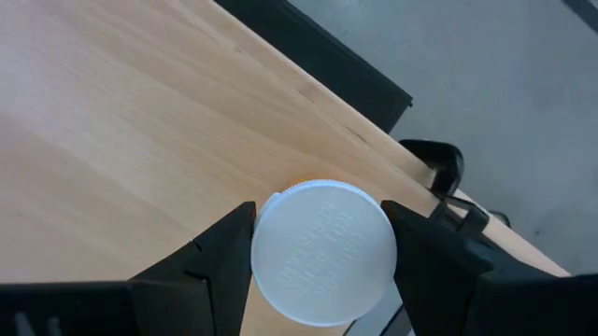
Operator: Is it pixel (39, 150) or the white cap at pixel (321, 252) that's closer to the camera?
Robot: The white cap at pixel (321, 252).
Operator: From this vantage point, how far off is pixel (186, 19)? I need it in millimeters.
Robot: About 139 millimeters.
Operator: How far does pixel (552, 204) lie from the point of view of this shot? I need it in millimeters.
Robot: About 1258 millimeters.
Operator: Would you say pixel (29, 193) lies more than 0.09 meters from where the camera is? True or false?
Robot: True.
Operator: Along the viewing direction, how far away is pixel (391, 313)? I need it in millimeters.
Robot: About 139 millimeters.
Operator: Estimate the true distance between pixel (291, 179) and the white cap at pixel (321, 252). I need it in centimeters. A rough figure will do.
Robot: About 7 centimeters.
